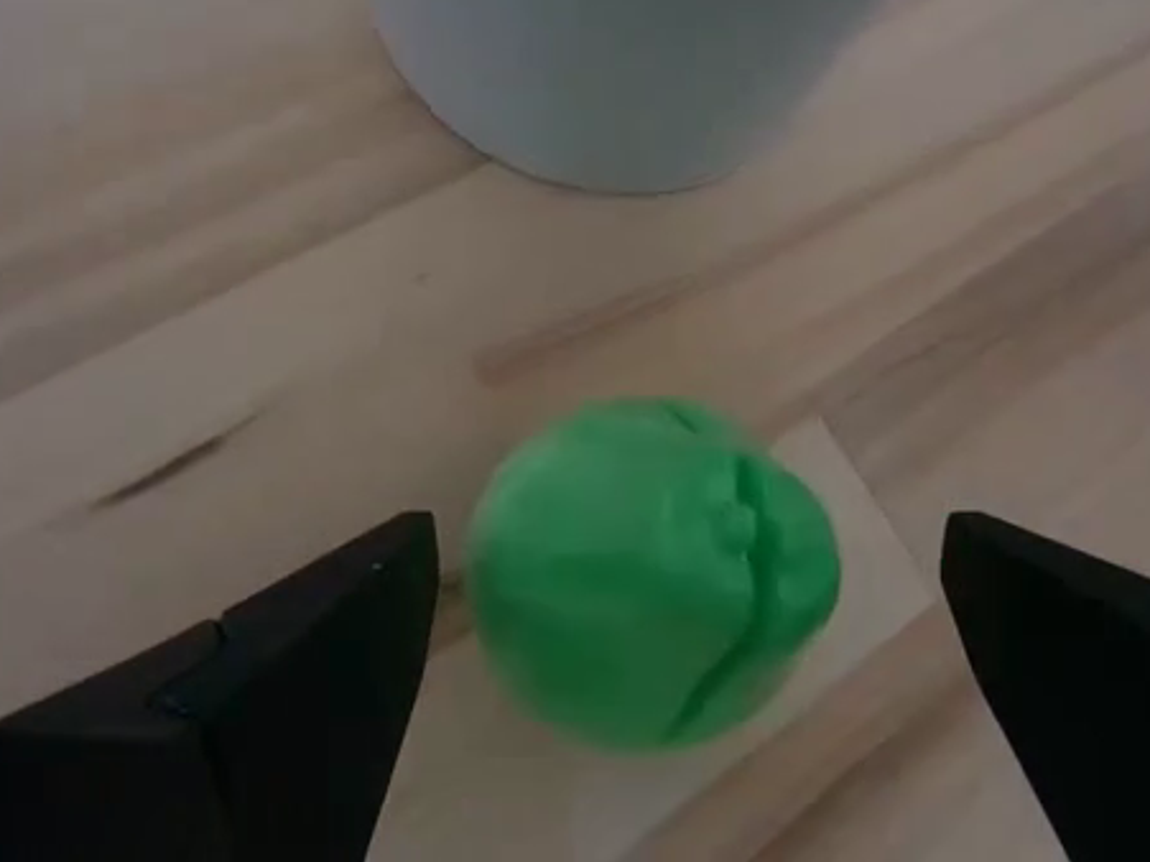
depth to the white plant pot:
119 millimeters.
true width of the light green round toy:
47 millimeters.
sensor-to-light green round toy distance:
98 millimeters.
